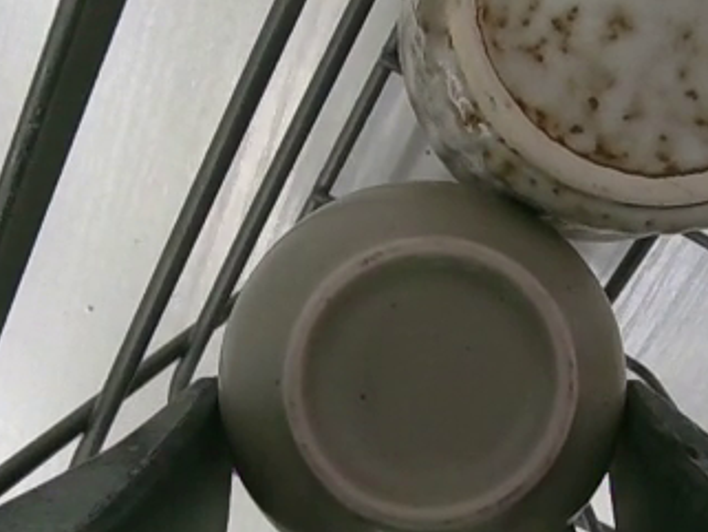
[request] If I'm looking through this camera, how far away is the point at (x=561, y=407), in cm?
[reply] I'd estimate 11.8 cm.
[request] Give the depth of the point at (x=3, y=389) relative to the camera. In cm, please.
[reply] Estimated at 23.4 cm.
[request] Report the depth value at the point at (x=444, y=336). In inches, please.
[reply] 4.7 in or so.
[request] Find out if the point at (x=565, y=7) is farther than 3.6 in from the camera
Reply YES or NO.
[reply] YES
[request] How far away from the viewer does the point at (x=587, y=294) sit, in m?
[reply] It's 0.126 m away.
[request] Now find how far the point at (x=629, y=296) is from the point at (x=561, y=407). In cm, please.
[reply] They're about 8.6 cm apart.
